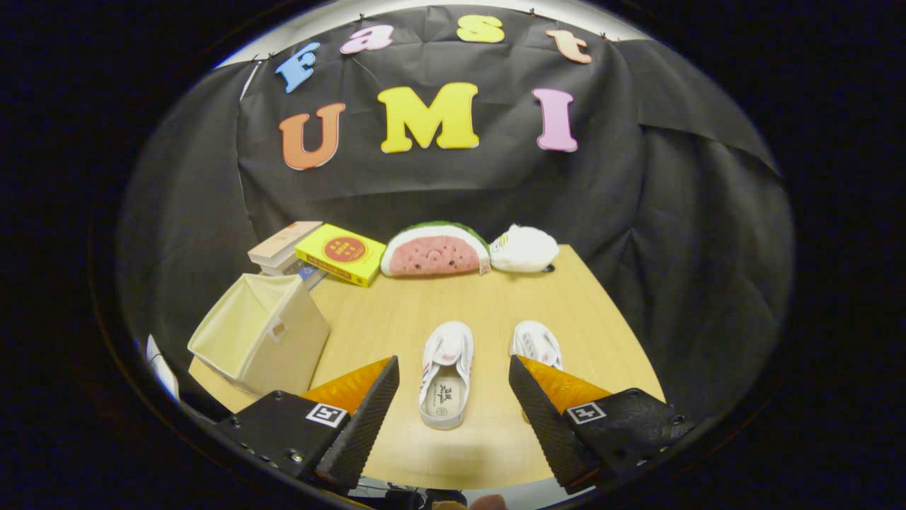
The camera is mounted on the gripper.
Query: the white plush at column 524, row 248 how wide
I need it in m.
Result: 0.200 metres
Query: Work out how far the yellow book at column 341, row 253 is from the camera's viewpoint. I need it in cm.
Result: 60.7 centimetres
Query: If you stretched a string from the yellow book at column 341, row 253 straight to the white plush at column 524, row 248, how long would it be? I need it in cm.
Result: 51.9 centimetres
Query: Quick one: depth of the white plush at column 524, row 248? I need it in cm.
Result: 58.9 centimetres
